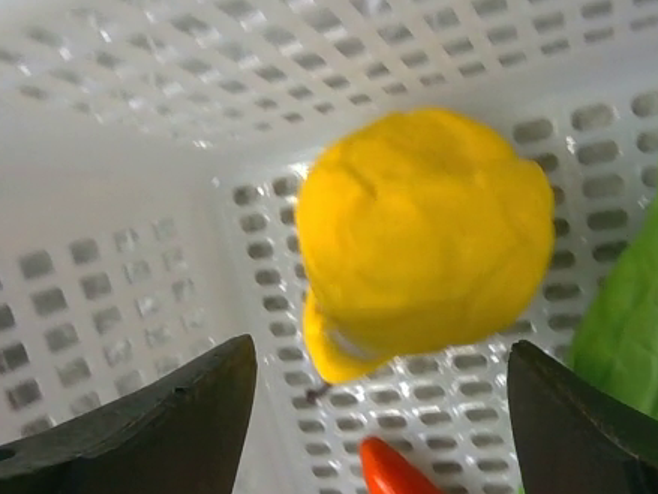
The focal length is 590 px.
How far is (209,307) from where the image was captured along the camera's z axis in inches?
8.06

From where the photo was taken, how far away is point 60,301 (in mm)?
168

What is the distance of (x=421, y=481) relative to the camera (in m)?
0.189

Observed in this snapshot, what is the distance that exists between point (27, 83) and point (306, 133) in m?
0.077

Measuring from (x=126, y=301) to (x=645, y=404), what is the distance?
144 mm

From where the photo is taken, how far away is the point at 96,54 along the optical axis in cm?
12.2

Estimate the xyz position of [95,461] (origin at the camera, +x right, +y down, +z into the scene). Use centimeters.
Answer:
(-3.0, 2.7, 7.7)

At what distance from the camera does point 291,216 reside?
0.197 metres

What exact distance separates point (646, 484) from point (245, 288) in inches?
6.38

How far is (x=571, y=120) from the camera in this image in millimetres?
157

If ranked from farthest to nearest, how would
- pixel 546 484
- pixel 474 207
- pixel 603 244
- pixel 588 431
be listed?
pixel 603 244 > pixel 474 207 > pixel 546 484 > pixel 588 431

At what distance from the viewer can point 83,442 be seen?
3.37 inches

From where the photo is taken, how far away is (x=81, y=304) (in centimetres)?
17.2

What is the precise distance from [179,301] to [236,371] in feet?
0.218

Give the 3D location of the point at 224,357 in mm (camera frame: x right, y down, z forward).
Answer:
(-23, 24, 132)

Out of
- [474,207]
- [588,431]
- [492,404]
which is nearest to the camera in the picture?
[588,431]

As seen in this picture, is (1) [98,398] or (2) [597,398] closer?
(2) [597,398]

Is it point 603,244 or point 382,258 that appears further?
point 603,244

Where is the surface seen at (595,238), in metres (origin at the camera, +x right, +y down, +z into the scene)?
(0.076, -0.003, 0.161)

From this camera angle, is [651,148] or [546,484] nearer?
[546,484]

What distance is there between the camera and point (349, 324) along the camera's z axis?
5.81 inches

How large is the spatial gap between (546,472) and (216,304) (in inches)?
5.18
